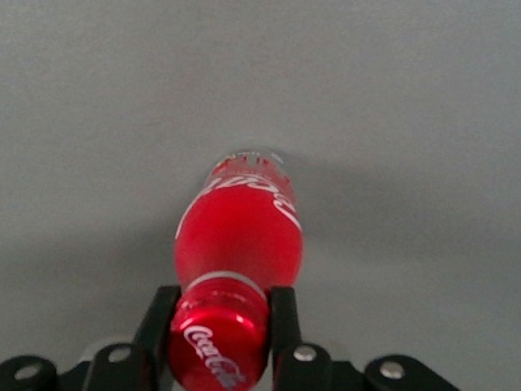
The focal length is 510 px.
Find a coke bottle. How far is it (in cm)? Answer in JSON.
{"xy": [238, 246], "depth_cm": 16.2}
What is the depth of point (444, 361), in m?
0.313
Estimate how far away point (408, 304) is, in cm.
30.8
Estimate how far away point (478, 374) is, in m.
0.313
